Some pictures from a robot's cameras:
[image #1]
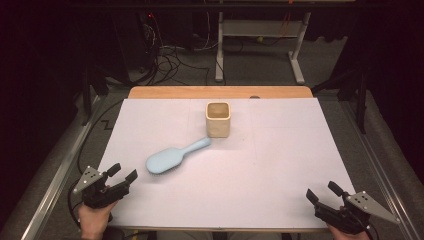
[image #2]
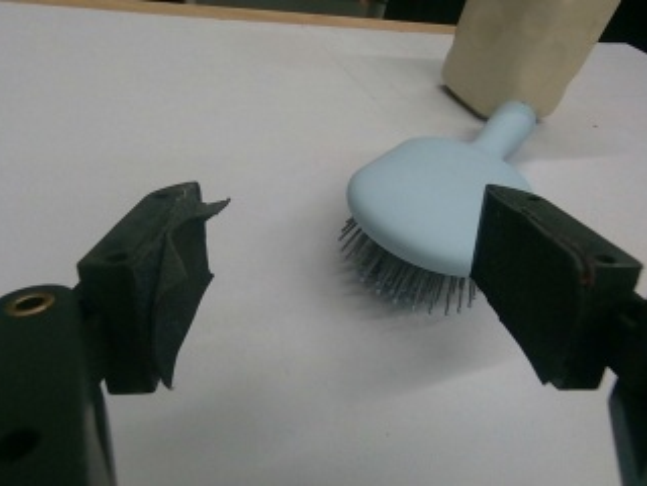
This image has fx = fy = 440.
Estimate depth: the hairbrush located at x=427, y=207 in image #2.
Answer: 0.174 metres from the camera.
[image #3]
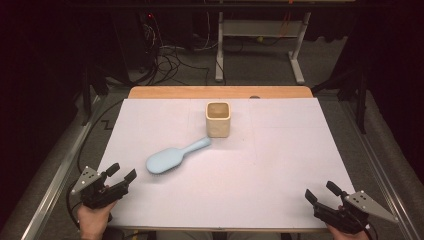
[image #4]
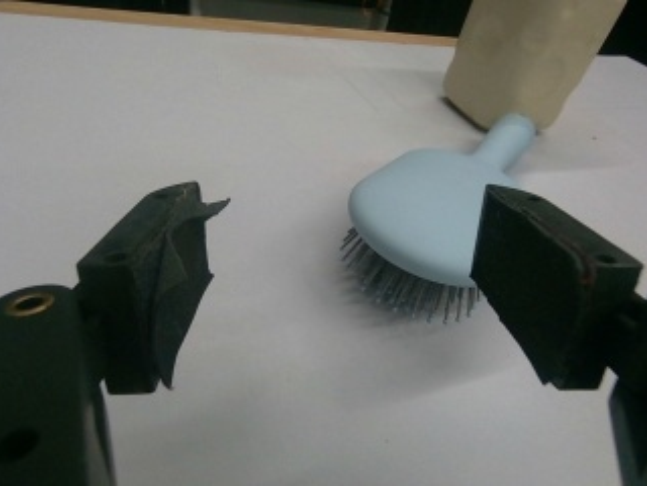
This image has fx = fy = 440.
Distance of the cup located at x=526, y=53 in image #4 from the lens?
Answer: I'd say 0.307 metres.
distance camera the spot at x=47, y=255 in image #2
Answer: Roughly 0.170 metres.
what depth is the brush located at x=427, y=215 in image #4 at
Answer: Looks like 0.178 metres.
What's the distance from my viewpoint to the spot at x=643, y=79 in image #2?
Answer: 0.544 metres, roughly.
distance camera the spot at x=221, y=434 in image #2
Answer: About 0.135 metres.
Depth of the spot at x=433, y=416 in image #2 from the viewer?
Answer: Estimated at 0.155 metres.
